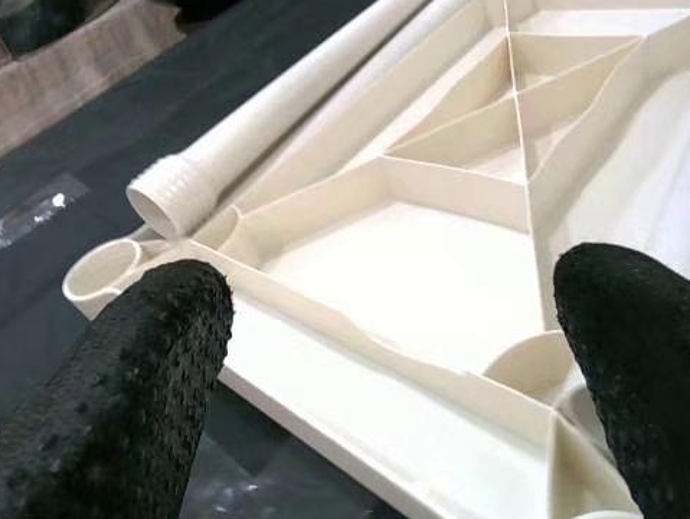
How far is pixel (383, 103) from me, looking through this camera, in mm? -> 427 millimeters.
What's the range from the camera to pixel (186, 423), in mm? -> 84 millimeters.
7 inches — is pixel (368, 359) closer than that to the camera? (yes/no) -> No.
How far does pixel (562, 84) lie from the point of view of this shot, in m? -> 0.339 meters.
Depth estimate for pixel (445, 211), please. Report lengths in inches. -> 13.0 inches.
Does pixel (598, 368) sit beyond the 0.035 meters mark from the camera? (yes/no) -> Yes.
